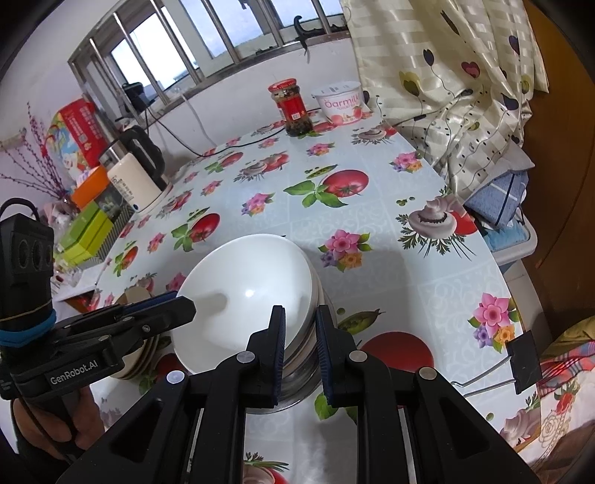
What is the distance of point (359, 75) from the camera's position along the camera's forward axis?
48.0 centimetres

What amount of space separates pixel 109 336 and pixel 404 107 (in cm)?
66.9

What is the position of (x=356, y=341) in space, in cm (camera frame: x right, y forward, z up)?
(5.1, 18.2, -7.6)

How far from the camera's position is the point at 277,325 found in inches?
3.91

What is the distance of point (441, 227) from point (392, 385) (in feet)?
0.70

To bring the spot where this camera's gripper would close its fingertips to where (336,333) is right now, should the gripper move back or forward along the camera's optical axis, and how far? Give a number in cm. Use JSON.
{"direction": "back", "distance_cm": 3.4}

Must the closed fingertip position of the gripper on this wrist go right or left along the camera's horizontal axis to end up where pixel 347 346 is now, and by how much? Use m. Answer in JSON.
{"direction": "right", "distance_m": 0.019}

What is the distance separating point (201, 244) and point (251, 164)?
226mm

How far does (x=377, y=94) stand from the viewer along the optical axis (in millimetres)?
478

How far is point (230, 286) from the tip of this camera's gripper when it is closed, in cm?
7.8

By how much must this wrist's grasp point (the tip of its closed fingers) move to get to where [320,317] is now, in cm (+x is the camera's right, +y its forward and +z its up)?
(1.0, -2.0, 0.5)

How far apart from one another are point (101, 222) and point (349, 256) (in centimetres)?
76.8

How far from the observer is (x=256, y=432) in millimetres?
156

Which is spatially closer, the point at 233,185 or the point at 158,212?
the point at 233,185

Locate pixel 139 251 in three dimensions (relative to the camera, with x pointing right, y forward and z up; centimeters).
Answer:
(-35.8, 43.0, 0.5)

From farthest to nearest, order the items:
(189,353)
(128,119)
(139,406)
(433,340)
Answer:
(128,119), (433,340), (189,353), (139,406)

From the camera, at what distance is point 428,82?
1.157 feet

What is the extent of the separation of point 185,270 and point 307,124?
0.41m

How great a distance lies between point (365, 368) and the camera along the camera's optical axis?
0.230 feet

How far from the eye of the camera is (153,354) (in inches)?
9.11

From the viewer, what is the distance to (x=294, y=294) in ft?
0.52

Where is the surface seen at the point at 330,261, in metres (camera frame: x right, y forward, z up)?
(0.036, 0.243, -0.009)

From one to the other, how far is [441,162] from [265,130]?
48.4cm

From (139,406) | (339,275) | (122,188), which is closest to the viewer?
(139,406)

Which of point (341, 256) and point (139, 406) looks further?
point (341, 256)

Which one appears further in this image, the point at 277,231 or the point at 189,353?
the point at 277,231

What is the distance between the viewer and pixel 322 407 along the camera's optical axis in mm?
156
